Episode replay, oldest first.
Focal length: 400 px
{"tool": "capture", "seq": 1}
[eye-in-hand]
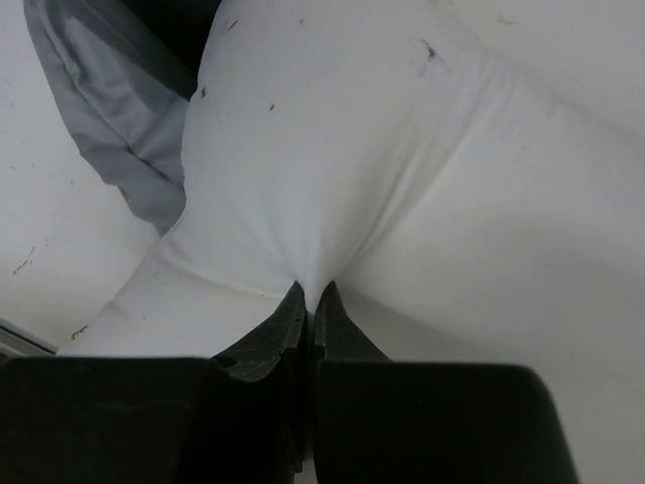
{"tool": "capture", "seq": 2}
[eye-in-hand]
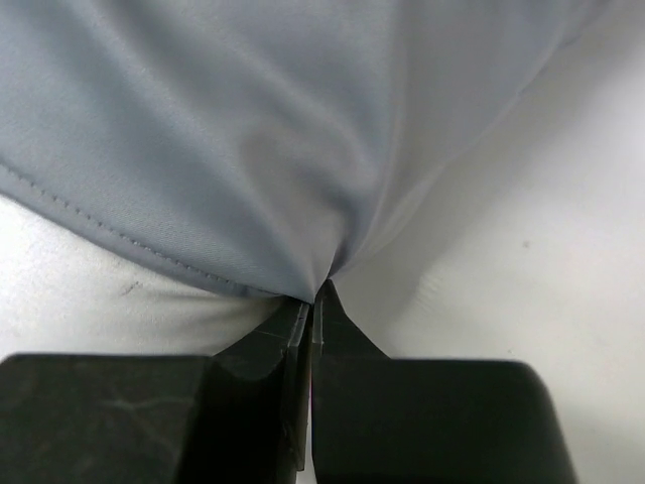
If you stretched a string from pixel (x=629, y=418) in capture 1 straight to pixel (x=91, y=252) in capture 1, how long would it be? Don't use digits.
Nineteen inches.
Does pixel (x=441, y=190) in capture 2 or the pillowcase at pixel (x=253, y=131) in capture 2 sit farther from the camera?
Pixel (x=441, y=190) in capture 2.
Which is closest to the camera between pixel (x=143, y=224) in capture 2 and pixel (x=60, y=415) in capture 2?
Pixel (x=60, y=415) in capture 2.
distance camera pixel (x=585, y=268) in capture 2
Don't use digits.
Nine inches.
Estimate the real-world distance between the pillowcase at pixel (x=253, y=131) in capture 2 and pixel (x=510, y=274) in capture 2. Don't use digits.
Seven inches.
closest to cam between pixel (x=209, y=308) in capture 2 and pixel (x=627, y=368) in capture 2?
Pixel (x=209, y=308) in capture 2.
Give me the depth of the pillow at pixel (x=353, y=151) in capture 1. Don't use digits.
Six inches.
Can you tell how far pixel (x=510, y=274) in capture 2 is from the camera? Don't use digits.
Nine inches.
